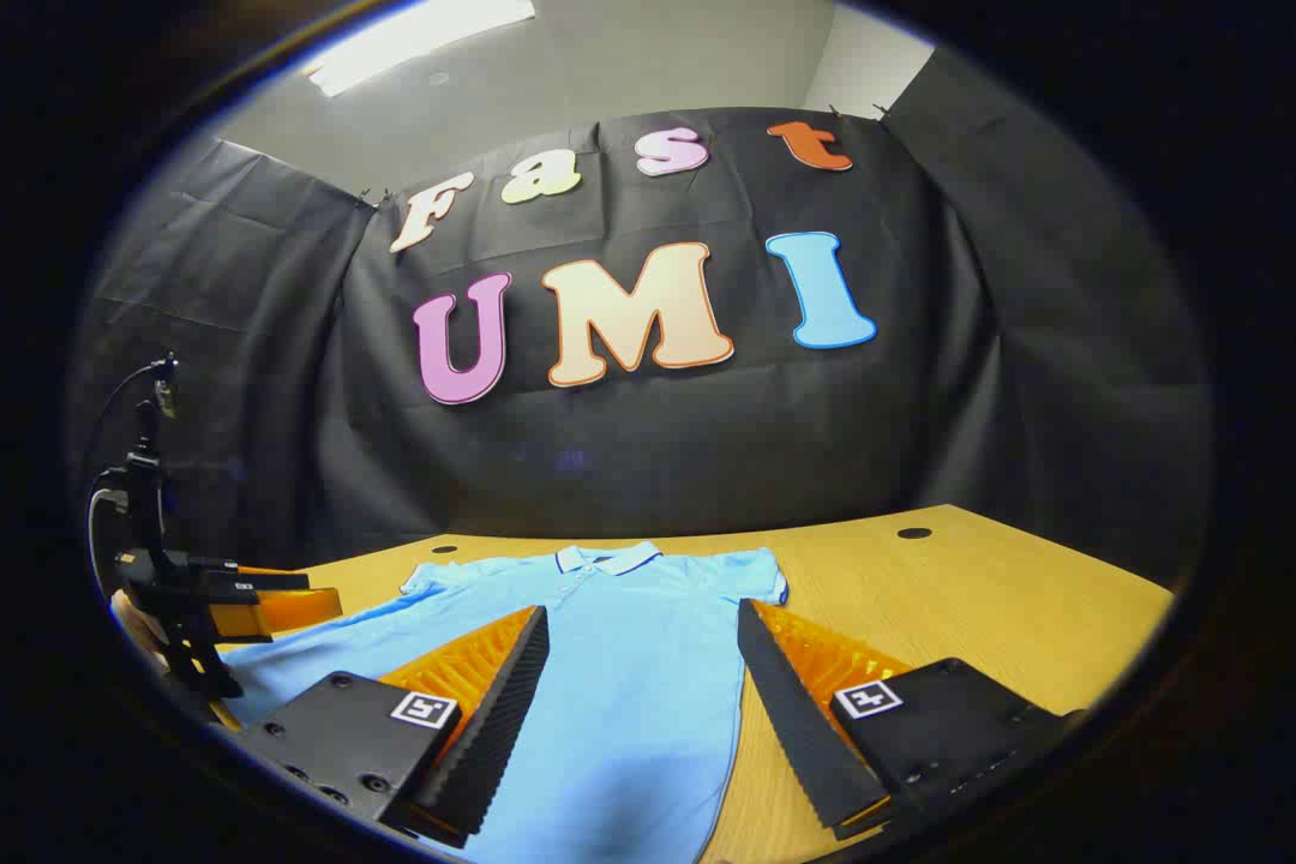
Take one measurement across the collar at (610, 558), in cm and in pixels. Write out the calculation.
True size: about 15.7 cm
Opposite edges: (557, 562), (657, 556)
Size in the image = sqrt((657 - 557)^2 + (562 - 556)^2) = 100 px
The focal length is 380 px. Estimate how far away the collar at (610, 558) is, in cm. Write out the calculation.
Distance from the camera = focal length * true size / size in the image = 380 * 15.7 / 100 = 59.7 cm
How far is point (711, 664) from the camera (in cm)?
25.8
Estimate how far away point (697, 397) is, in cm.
70.6
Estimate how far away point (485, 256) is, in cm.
77.7
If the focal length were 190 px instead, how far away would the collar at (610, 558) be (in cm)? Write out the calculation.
Distance from the camera = focal length * true size / size in the image = 190 * 15.7 / 100 = 29.8 cm
